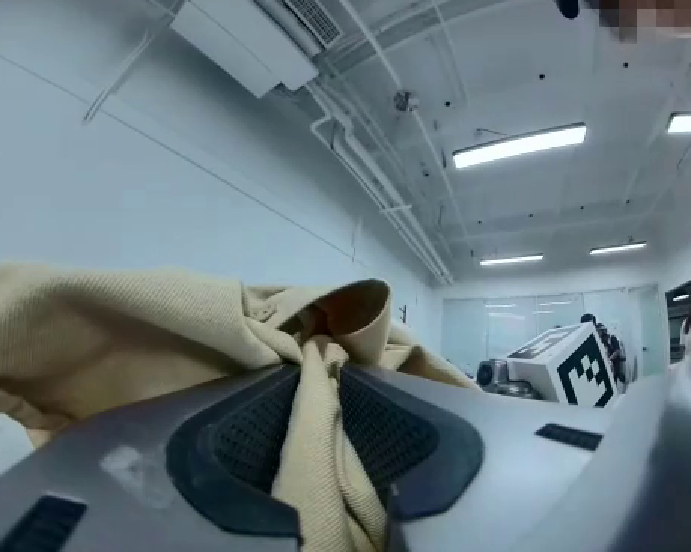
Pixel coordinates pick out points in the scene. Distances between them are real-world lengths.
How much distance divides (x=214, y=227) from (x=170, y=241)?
0.297m

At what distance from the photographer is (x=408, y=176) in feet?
8.735

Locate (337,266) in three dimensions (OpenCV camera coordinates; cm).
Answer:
(-7.7, -9.4, 239.2)

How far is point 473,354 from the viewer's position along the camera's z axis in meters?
4.634

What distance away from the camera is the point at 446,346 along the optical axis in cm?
501.3

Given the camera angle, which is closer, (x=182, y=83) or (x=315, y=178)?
(x=182, y=83)

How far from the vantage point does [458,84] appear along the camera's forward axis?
5.594 feet

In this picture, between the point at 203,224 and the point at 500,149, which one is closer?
the point at 203,224

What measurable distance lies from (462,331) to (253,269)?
492.4 centimetres

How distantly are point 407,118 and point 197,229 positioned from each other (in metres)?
2.432

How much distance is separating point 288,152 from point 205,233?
112.3cm

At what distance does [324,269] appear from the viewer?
2.204 meters

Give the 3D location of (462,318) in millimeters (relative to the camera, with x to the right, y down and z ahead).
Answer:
(2705, 993, 5027)

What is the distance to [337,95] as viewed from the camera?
147.1 cm

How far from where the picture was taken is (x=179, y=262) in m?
1.100

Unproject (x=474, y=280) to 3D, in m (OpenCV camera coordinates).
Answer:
(3.073, 0.144, 5.126)

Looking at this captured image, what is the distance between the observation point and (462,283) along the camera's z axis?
5.266 m

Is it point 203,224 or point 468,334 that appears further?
point 468,334

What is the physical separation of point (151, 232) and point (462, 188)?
4.011 metres

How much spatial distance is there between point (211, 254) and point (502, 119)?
311.0 centimetres

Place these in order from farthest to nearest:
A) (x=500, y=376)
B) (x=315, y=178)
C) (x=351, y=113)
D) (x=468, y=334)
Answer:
(x=468, y=334)
(x=315, y=178)
(x=351, y=113)
(x=500, y=376)

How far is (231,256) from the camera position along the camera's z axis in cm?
138.6

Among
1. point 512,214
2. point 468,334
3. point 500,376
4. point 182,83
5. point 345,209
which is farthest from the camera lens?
point 468,334
